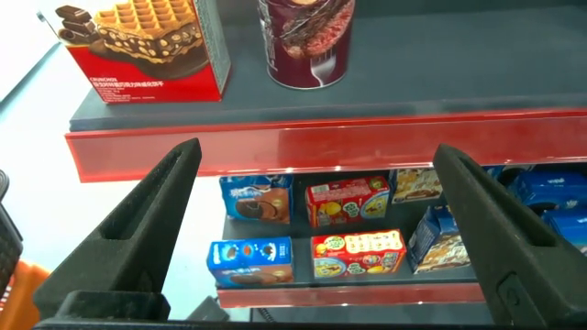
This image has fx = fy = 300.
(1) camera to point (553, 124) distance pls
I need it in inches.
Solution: Estimated at 8.3 inches.
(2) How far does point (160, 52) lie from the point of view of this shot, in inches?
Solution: It's 8.0 inches away.
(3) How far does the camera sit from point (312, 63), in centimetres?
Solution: I'd say 22.0 centimetres.
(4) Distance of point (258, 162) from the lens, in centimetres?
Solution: Close to 23.1 centimetres.
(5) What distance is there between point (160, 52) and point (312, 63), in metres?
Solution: Close to 0.106 metres.
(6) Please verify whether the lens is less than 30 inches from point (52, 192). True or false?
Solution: False
